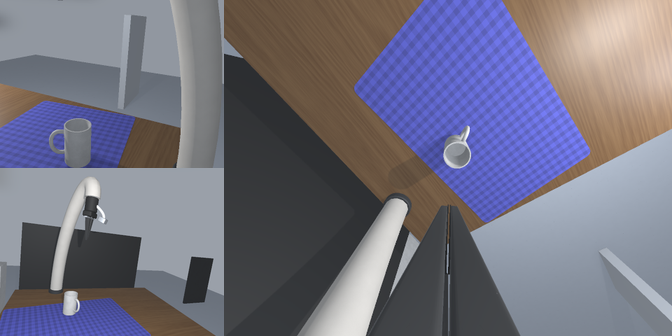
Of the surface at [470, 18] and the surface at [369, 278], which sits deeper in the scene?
The surface at [470, 18].
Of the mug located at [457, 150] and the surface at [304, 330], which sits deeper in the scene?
The mug located at [457, 150].
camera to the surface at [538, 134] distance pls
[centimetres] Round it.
46 centimetres.
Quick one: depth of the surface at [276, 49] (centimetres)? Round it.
39 centimetres.
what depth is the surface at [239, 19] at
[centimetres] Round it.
37 centimetres.
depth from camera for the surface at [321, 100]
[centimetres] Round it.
43 centimetres.
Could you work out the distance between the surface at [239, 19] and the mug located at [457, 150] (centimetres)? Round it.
59 centimetres.
